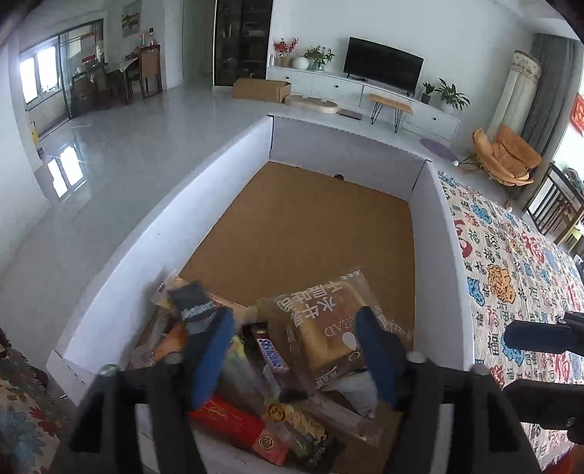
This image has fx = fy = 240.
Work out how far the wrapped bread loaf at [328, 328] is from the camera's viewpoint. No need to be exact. It's roughly 7 in from the lens.
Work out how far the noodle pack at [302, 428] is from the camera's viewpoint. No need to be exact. It's roughly 6 in from the lens.
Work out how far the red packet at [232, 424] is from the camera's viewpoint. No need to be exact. It's roughly 6 in from the lens.
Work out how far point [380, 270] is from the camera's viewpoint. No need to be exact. It's roughly 12 in from the lens.
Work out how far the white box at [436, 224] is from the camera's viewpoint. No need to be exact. It's roughly 10 in from the lens.
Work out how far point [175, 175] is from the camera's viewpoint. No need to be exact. It's roughly 55 in from the lens.
